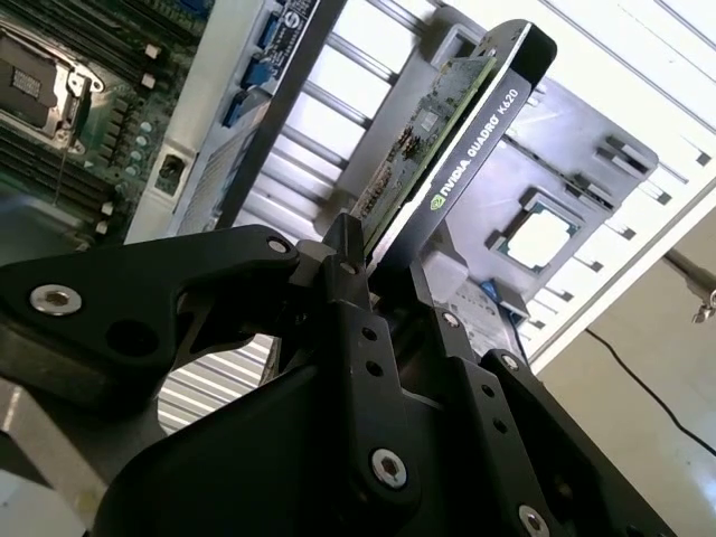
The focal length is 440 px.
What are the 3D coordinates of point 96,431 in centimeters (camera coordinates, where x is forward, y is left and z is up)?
(6.1, 3.6, -2.3)

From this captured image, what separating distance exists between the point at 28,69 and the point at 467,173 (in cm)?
36.0

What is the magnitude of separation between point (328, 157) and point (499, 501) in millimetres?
336

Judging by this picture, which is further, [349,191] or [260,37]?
[349,191]

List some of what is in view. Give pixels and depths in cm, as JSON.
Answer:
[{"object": "gpu", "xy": [449, 122], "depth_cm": 12.4}]

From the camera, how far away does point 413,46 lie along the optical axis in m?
0.330

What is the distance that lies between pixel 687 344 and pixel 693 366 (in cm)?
11.5

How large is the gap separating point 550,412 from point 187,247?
86 millimetres

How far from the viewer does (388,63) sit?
1.102 feet

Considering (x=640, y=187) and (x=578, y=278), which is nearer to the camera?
(x=640, y=187)

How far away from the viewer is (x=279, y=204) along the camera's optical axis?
0.394 m

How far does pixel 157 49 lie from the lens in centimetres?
30.0

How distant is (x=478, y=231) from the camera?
0.391 meters

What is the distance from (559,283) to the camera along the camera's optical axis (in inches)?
16.54

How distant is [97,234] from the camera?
0.382 metres

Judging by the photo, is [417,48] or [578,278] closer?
[417,48]

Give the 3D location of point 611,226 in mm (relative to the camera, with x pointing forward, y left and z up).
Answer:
(392, -227, 37)

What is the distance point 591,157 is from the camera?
0.356 metres
